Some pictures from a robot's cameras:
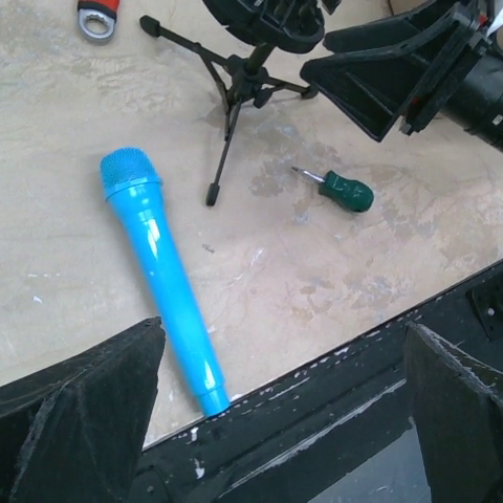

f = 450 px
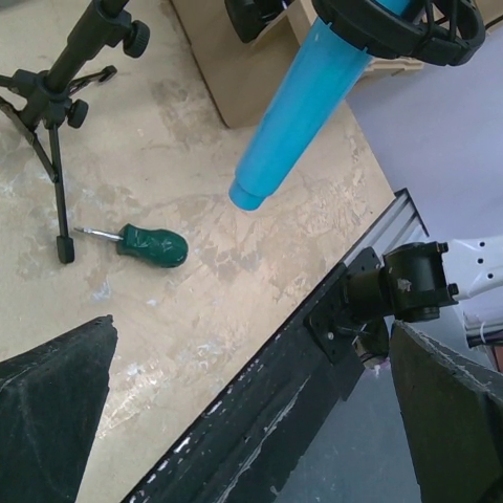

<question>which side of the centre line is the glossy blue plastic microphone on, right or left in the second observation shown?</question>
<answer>Right.</answer>
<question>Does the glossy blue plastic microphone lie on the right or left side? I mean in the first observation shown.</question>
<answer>Left.</answer>
